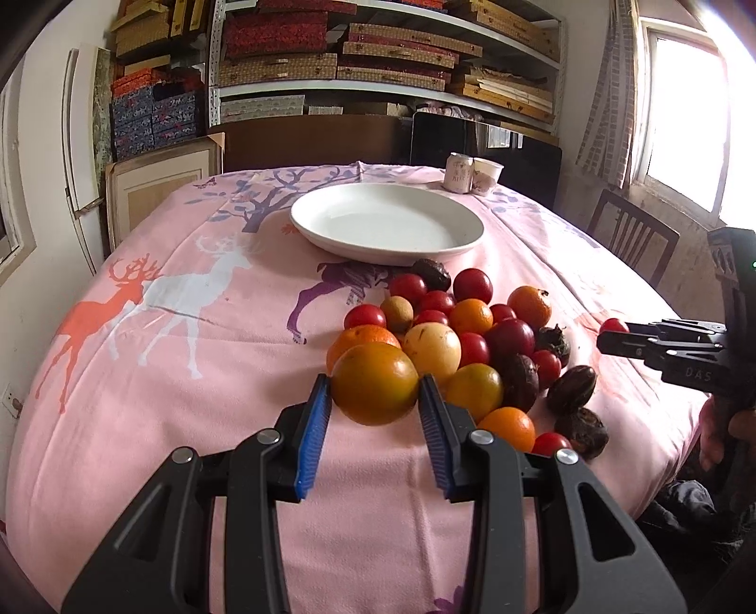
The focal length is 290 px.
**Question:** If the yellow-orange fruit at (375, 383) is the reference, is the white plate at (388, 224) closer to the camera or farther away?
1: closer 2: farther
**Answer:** 2: farther

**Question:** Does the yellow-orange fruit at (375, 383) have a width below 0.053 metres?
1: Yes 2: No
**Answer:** 1: Yes

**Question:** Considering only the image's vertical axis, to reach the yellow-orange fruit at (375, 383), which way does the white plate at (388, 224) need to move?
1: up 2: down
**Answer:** 2: down

